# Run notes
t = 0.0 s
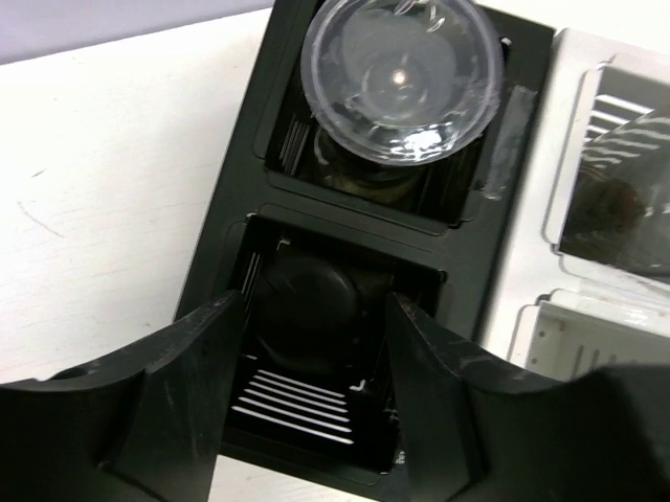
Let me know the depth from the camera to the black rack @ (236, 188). 151mm
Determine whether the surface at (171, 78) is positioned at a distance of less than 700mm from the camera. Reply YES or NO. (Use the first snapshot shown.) YES
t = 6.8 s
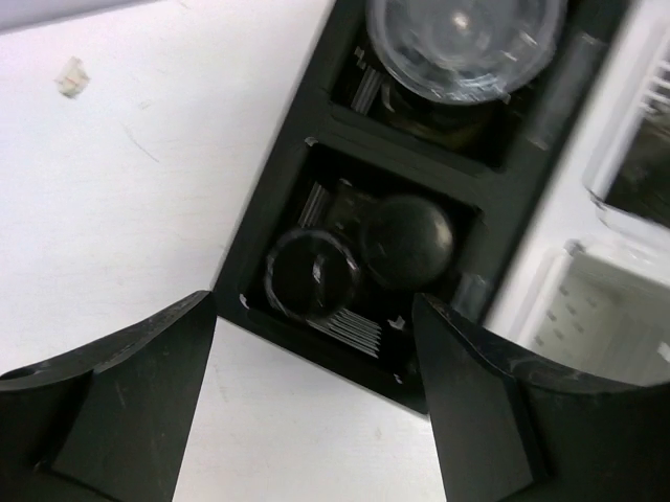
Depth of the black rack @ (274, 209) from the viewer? 175mm
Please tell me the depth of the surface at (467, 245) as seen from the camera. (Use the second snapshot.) 162mm
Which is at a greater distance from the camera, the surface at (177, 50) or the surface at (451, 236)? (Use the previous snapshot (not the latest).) the surface at (177, 50)
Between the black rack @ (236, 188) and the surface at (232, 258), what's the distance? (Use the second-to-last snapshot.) 26mm
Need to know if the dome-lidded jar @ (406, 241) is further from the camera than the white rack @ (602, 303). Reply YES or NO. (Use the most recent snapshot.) NO
